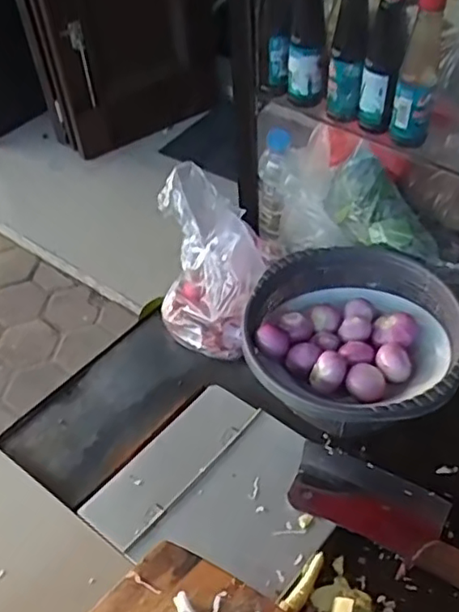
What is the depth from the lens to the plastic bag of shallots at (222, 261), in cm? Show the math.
Opposite edges: (203, 170), (206, 356)
Physical size across the line of sight ≈ 24.2 cm
Size in pixels = √((206 − 203)² + (356 − 170)²) = 186 px
Focal length ≈ 620 px
Depth = focal length × physical size / size in pixels = 620 × 24.2 / 186 = 80.7 cm
